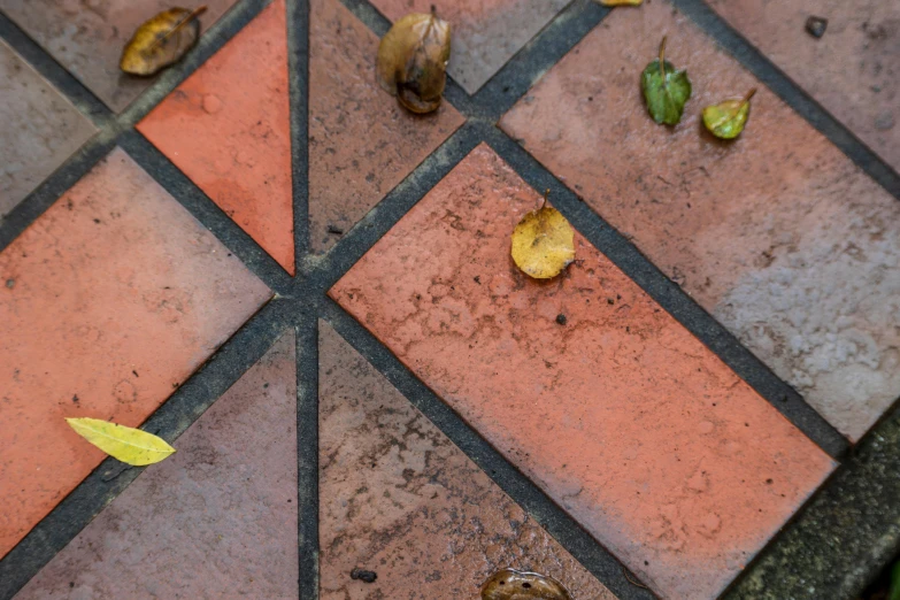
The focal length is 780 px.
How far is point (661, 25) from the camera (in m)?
0.372
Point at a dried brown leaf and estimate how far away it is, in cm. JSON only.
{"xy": [415, 61], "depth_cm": 35.7}
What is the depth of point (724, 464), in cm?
36.0
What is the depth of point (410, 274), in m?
0.363
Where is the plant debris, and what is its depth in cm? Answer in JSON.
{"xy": [122, 441], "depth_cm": 35.2}
